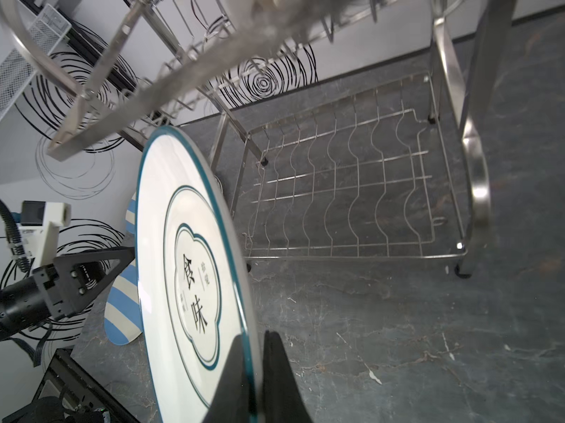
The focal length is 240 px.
Between the point at <332, 189> and the counter at <400, 348>, the more distant from the lens is the point at <332, 189>.
The distance between the camera and the dish rack at <346, 183> comes out to 42.5 centimeters.
The depth of the point at <406, 319> is 31.1 centimeters.
The estimated depth of the point at <516, 363> from the camera is 26.1 centimeters.
The z-distance from the camera to the white plate at <188, 238> is 15.6 centimeters.
The estimated distance from the point at <516, 363> to the dish rack at <346, 183> is 27.4 centimeters.
From the camera, the point at <440, 253> is more distant than the point at <194, 345> by 16.3 centimeters.
